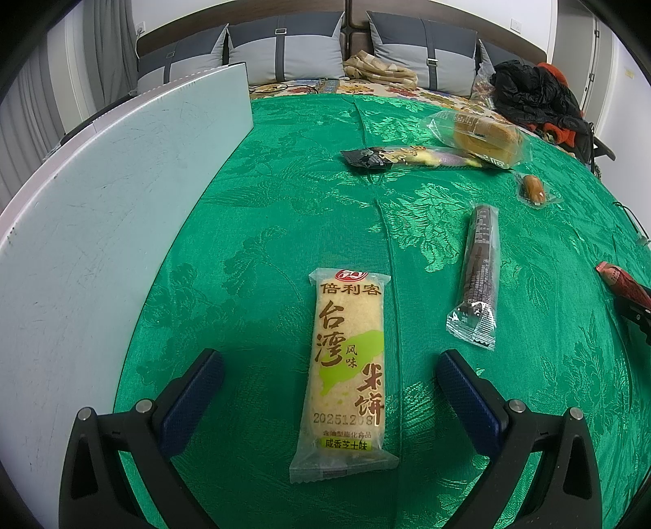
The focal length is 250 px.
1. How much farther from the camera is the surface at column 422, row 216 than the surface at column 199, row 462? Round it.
0.09 metres.
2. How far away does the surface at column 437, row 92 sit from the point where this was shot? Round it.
0.85 metres.
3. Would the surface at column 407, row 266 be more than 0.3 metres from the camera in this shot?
No.
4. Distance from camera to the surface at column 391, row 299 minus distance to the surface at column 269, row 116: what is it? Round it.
-0.19 metres.
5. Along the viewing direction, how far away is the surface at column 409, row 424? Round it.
0.09 metres.
